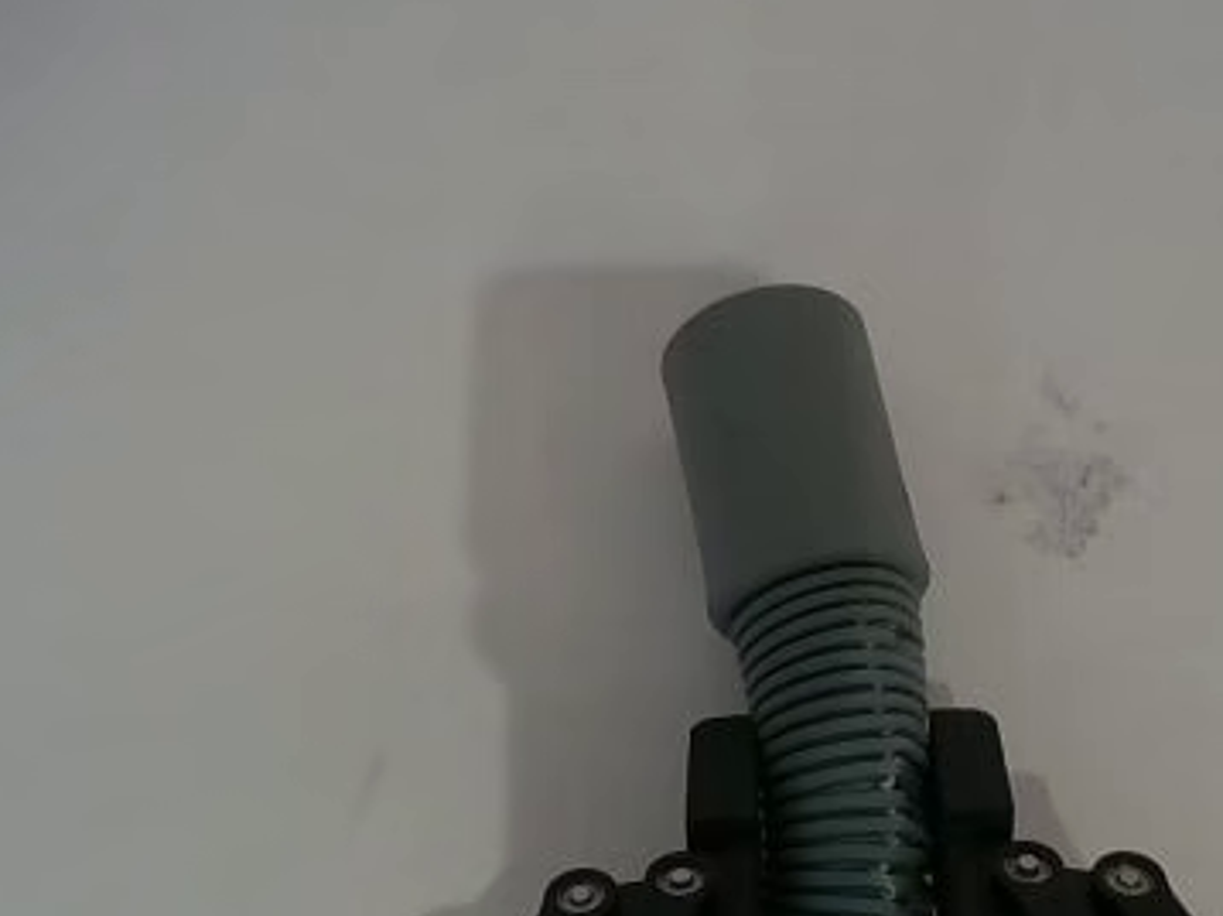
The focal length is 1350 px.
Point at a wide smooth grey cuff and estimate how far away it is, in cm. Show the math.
Position in the image: (787, 439)
Opposite edges: (683, 472), (889, 422)
Apparent size = √((889 − 683)² + (472 − 422)²) = 212 px
Real size ≈ 2.8 cm
Depth = focal length × real size ÷ apparent size = 1350 × 2.8 ÷ 212 = 17.8 cm
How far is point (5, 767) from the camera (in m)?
0.18
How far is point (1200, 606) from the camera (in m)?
0.19
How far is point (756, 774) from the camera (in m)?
0.17
